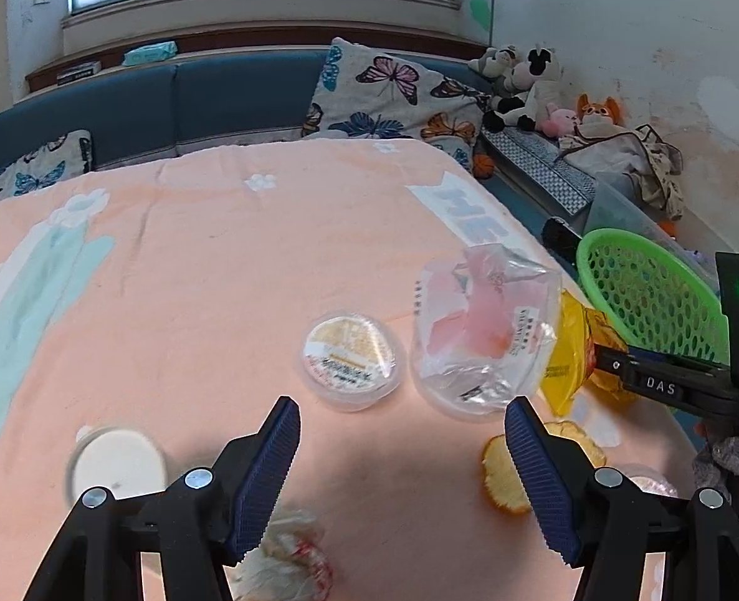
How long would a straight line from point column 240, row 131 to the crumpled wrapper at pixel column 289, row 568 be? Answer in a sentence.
I'd say 1236 millimeters.
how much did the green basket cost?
i can't tell the green basket's price from a photo.
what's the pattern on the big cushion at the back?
colorful butterflies on white
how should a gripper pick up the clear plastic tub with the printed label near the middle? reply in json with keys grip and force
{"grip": "close the jaws on opposite sides of the tub and keep it level", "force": "gentle, so the thin plastic doesn't get crushed"}
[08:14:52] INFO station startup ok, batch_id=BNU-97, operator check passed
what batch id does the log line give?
BNU-97
